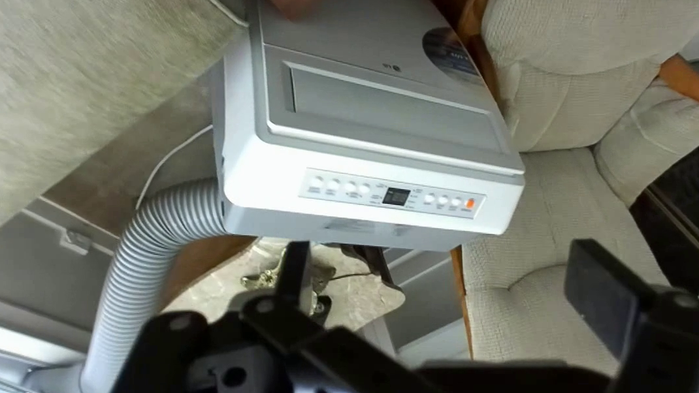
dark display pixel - x=396, y=196
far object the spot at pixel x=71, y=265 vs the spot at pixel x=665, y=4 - the spot at pixel x=71, y=265
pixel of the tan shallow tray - can't see any tan shallow tray
